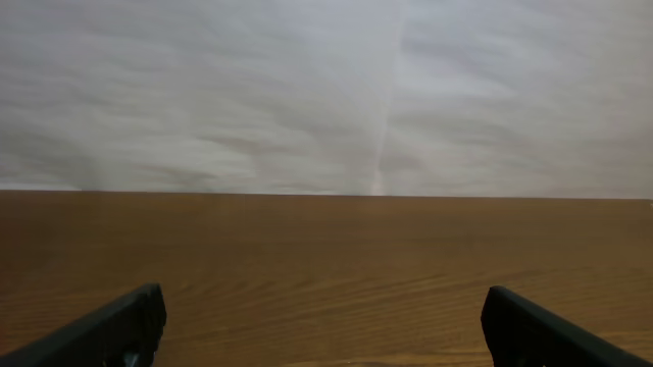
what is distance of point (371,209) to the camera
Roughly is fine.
roughly 65 centimeters
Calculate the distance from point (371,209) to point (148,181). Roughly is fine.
roughly 43 centimeters
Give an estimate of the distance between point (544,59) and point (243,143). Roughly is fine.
roughly 62 centimeters
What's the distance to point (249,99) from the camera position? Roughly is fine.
roughly 59 centimeters
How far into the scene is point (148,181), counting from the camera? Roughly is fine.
roughly 62 centimeters
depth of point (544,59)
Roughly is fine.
roughly 65 centimeters
